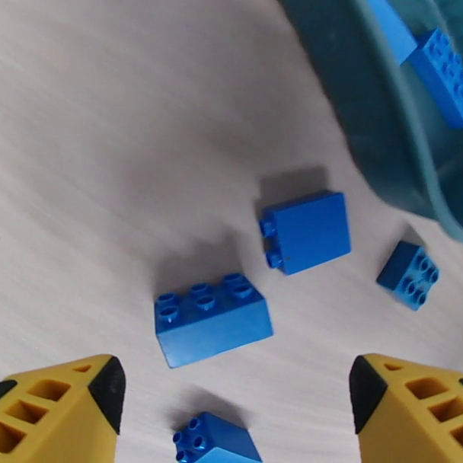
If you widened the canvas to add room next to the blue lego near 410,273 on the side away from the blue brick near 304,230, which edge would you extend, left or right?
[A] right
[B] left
[A]
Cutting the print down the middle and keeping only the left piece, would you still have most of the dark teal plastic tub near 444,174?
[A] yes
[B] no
[B]
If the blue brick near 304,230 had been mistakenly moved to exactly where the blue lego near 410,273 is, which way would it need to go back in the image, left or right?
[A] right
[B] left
[B]
